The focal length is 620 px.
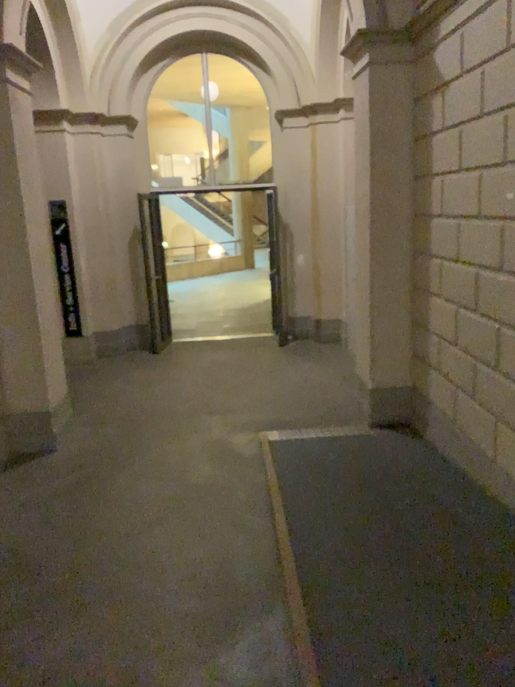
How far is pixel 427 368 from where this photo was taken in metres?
4.98

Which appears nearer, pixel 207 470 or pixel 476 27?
pixel 476 27

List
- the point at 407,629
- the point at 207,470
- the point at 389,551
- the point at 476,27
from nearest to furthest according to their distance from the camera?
the point at 407,629 → the point at 389,551 → the point at 476,27 → the point at 207,470

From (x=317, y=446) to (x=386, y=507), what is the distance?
4.23ft

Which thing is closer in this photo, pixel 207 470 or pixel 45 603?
pixel 45 603

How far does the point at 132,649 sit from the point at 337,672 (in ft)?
3.43

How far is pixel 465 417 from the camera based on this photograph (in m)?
3.98

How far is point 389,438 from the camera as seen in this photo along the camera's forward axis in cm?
497

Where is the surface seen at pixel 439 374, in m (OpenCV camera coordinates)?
(1.34, 0.23, 4.58)

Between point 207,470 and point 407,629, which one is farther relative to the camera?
point 207,470

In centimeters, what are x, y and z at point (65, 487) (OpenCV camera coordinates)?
(-135, 101, 440)

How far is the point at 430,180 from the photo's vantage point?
14.7 ft

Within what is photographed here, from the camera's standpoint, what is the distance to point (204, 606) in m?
3.03

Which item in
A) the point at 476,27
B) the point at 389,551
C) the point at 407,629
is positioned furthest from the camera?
the point at 476,27

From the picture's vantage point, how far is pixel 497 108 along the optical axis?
326 centimetres

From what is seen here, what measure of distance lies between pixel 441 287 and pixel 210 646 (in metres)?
2.78

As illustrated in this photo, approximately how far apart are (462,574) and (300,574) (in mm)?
722

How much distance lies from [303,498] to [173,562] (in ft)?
2.80

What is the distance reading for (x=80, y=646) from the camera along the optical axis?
2797 millimetres

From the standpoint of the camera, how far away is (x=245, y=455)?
16.1ft

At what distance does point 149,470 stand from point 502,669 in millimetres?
3036

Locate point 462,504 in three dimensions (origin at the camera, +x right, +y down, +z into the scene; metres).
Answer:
(1.17, 0.92, 3.54)

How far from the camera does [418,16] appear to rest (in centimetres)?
435
